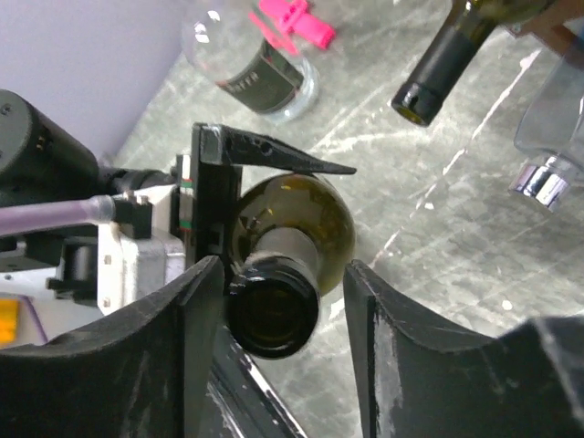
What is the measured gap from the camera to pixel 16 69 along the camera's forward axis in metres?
0.576

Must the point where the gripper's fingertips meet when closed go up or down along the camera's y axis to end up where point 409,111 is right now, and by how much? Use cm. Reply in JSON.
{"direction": "up", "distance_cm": 8.6}

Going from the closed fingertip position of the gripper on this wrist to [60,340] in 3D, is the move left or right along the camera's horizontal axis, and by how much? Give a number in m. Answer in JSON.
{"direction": "left", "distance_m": 0.040}

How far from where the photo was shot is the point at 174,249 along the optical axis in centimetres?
18.3

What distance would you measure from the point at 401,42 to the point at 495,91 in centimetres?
12.7

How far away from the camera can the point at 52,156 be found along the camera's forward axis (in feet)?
0.684

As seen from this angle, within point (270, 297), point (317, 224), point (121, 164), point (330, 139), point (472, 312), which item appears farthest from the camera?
point (121, 164)

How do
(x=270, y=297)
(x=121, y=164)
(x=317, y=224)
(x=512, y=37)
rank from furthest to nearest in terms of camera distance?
(x=121, y=164) > (x=512, y=37) > (x=317, y=224) > (x=270, y=297)

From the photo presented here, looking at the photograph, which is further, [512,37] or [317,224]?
[512,37]

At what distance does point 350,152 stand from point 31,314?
0.654 m

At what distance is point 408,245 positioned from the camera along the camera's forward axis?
15.26 inches

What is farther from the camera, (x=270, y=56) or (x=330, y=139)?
(x=330, y=139)

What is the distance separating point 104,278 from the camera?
17.6cm

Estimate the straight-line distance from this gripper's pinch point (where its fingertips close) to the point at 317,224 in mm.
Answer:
59

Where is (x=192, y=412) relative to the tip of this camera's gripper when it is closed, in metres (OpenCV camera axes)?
(-0.023, 0.033, -0.045)

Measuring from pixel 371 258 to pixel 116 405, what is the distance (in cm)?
35.9

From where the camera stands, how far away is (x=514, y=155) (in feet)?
1.157

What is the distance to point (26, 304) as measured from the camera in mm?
736

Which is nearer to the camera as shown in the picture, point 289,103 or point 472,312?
point 472,312

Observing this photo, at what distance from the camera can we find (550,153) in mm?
263

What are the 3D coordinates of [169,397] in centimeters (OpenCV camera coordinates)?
(-2.7, 3.9, 8.6)

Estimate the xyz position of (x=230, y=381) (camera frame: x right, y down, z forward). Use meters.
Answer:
(-0.072, 0.190, 0.464)

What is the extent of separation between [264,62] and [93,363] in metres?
0.401

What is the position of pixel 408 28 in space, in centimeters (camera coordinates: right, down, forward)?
(13.2, -21.6, 44.3)

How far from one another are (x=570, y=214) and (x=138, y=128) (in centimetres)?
64.2

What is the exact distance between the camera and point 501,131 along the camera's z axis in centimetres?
36.3

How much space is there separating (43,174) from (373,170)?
0.311m
